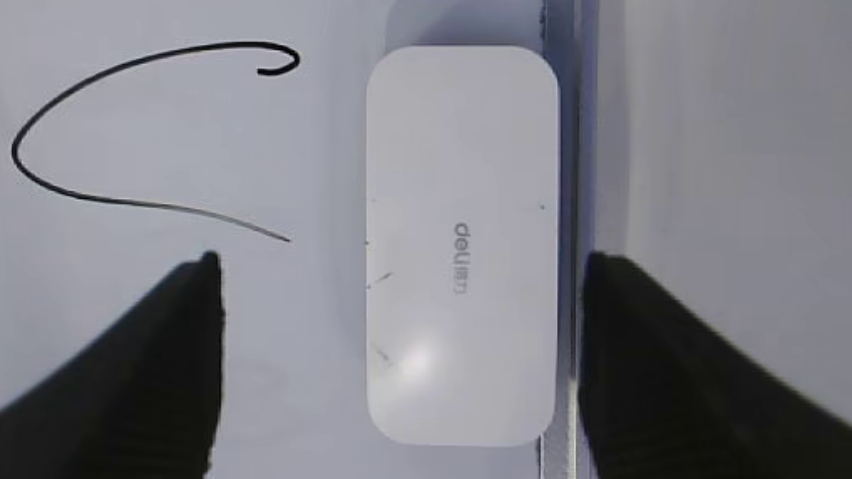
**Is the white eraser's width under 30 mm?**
nope

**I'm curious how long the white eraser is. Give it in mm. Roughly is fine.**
~130 mm

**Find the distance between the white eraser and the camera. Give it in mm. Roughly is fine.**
~259 mm

